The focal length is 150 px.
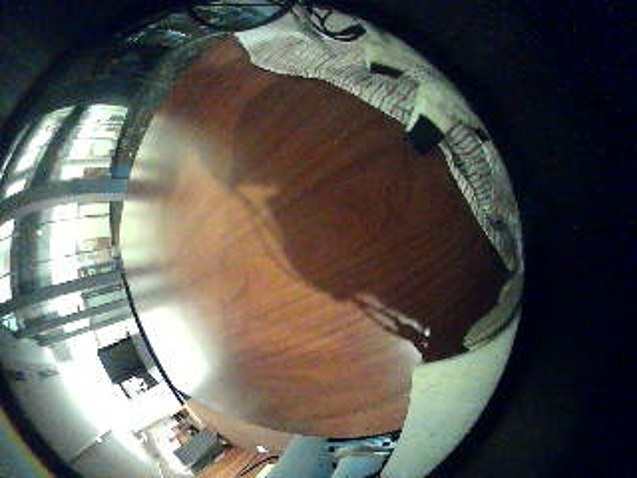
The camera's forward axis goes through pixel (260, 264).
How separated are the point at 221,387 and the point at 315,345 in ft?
0.543

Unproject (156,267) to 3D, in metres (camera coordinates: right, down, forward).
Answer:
(-0.165, 0.005, 0.210)

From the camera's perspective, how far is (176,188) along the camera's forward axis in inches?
5.69

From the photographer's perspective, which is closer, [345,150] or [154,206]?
[345,150]

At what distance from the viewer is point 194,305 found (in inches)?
6.10

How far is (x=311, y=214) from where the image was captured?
7.3 cm

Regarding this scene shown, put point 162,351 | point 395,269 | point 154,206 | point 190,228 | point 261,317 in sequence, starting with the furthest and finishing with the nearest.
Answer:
point 162,351 > point 154,206 > point 190,228 > point 261,317 > point 395,269

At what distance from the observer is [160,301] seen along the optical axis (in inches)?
8.89

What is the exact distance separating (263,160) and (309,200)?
41mm

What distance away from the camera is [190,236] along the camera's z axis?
138 millimetres

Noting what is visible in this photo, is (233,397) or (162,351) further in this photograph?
(162,351)

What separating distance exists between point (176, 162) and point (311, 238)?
17.9 cm

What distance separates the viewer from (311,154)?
0.066 m

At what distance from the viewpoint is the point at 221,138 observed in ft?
0.321

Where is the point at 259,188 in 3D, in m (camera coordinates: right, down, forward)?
(0.000, -0.049, 0.088)

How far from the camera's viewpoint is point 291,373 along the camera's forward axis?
96 mm

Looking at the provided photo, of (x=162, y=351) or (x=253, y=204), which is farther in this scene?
(x=162, y=351)

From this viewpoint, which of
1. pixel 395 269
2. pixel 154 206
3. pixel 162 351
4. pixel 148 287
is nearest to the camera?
pixel 395 269

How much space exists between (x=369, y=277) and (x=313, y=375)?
0.077 m

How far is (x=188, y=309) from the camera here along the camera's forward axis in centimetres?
16.6

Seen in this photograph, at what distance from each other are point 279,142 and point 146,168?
289 mm

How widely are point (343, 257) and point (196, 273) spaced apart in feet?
0.420

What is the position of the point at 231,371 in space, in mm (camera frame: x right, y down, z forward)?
(-30, 116, 139)
